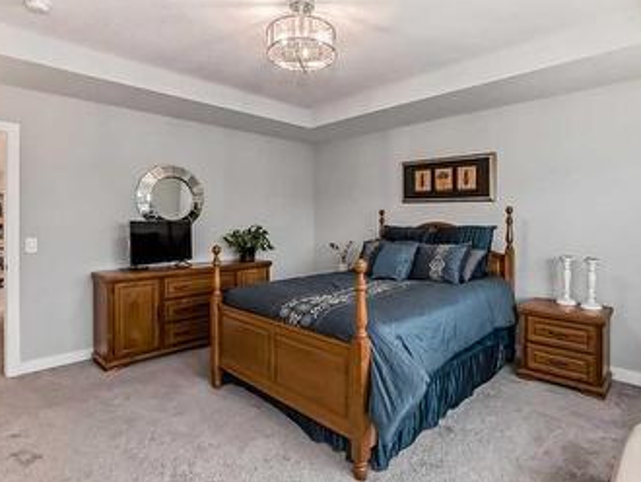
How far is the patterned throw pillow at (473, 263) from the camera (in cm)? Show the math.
Edges: (476, 248), (468, 282)
Actual size ≈ 30.0 cm
Apparent size = sqrt((476 - 468)^2 + (282 - 248)^2) = 35 px
Focal length ≈ 400 px
Distance from the camera = focal length * actual size / apparent size = 400 * 30.0 / 35 = 342.9 cm
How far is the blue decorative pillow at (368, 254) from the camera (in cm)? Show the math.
Edges: (381, 239), (367, 273)
Actual size ≈ 36.6 cm
Apparent size = sqrt((381 - 367)^2 + (273 - 239)^2) = 37 px
Distance from the camera = focal length * actual size / apparent size = 400 * 36.6 / 37 = 395.7 cm
